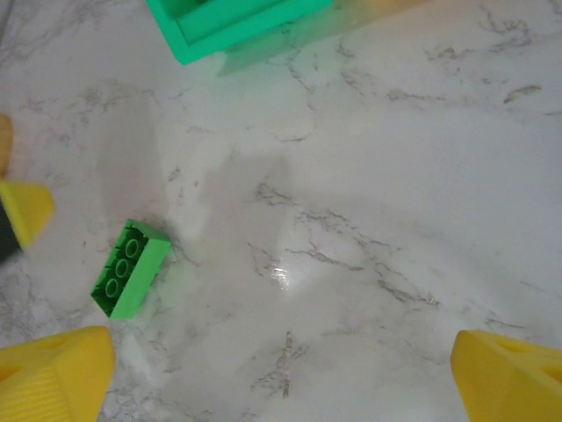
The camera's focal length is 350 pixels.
What length does the longer green lego located at (139, 252) have in inches? Answer: 2.6
